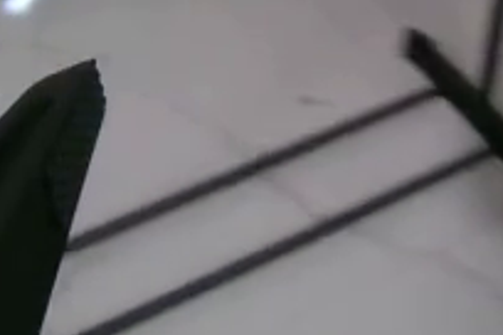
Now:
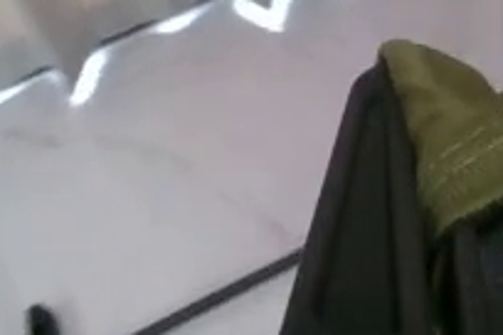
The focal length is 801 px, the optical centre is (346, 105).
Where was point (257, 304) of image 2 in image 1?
[215, 212]
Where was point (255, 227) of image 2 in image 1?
[211, 138]
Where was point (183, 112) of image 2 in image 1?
[133, 27]
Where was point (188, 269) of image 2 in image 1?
[140, 177]
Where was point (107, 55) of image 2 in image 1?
out of view
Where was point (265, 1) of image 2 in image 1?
out of view
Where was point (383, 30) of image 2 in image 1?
out of view
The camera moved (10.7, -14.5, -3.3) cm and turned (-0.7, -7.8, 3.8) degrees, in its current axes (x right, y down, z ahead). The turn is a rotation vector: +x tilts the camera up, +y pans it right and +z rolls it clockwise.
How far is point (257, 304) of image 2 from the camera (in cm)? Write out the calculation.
Same point in image 1: (215, 212)
Lens distortion: small
Corrected for the turn = (215, 212) rotated by (0.7, 7.8, -3.8) degrees = (332, 206)
Disparity in y = 206 - 304 = -98 px
Pixels from centre = 206 - 105 = 101 px
Depth = (focal length * move down - pixels from centre * move ahead) / disparity = (801 * (-14.5) - 101 * (-3.3)) / (-98) = (-11614.5 - (-333.3)) / (-98) = -11281.2 / (-98) = 115.1 cm
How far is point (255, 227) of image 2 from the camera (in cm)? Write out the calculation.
Same point in image 1: (211, 138)
Lens distortion: small
Corrected for the turn = (211, 138) rotated by (0.7, 7.8, -3.8) degrees = (323, 133)
Disparity in y = 133 - 227 = -94 px
Pixels from centre = 133 - 105 = 28 px
Depth = (focal length * move down - pixels from centre * move ahead) / disparity = (801 * (-14.5) - 28 * (-3.3)) / (-94) = (-11614.5 - (-92.4)) / (-94) = -11522.1 / (-94) = 122.6 cm
